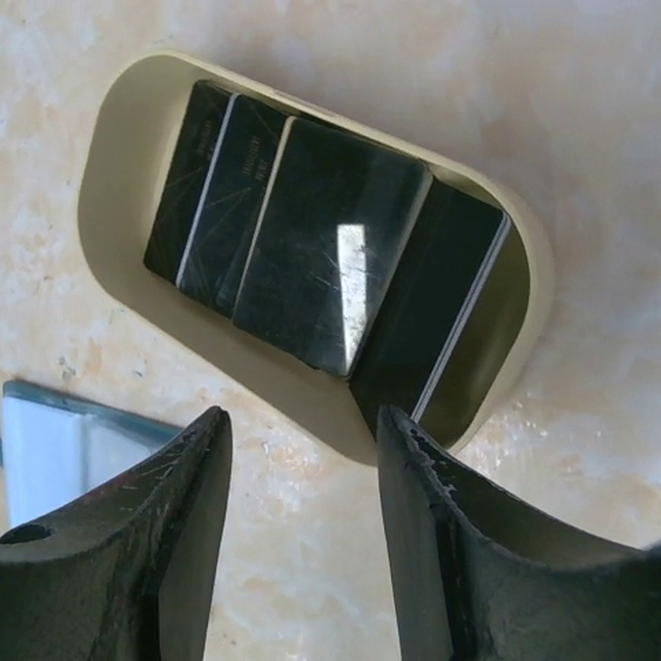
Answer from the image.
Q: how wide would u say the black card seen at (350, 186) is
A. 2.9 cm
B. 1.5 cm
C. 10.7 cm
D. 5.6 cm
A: D. 5.6 cm
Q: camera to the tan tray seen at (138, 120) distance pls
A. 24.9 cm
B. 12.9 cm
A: A. 24.9 cm
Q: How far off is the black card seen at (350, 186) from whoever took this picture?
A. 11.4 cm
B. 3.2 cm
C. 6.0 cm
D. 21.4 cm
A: D. 21.4 cm
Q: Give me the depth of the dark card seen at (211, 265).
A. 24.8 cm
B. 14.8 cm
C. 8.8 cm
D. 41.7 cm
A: A. 24.8 cm
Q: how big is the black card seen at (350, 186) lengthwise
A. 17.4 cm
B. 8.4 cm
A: B. 8.4 cm
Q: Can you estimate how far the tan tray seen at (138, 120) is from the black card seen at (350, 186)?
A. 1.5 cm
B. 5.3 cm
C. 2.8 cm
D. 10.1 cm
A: D. 10.1 cm
